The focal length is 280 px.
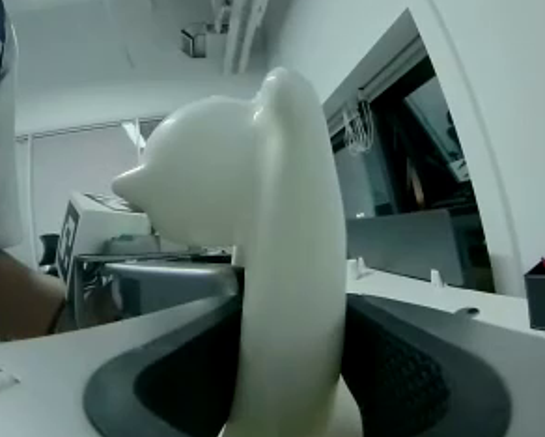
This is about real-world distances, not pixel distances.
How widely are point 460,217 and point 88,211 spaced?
1.54 m

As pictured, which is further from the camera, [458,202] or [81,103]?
[81,103]

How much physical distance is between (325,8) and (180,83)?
193.2 cm

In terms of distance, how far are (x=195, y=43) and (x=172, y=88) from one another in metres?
0.56

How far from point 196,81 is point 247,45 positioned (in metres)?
0.71

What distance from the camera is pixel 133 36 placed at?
2.58 m

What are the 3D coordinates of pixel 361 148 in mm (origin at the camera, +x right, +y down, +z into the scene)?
(581, -444, 1736)

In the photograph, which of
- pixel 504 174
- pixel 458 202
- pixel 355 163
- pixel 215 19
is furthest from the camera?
pixel 215 19

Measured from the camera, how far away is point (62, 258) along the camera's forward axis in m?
0.19

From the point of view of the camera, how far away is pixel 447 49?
2.343 ft

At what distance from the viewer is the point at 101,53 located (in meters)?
2.53

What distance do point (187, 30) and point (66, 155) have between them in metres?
1.88

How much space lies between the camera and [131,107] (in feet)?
8.75

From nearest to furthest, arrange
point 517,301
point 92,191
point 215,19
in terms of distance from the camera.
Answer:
1. point 517,301
2. point 215,19
3. point 92,191

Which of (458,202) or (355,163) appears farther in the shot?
(355,163)

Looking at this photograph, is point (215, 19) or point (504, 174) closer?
point (504, 174)

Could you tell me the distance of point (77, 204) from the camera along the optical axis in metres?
0.17

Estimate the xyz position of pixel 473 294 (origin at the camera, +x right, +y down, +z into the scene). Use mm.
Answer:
(535, 233, 677)

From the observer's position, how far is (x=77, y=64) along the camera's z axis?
248.5 centimetres

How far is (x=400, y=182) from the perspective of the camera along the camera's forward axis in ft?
5.16

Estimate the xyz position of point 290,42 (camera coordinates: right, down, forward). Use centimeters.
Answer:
(13.3, -148.5, 206.6)

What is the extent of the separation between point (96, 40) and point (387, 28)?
10.404ft

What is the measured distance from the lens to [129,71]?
262.7cm
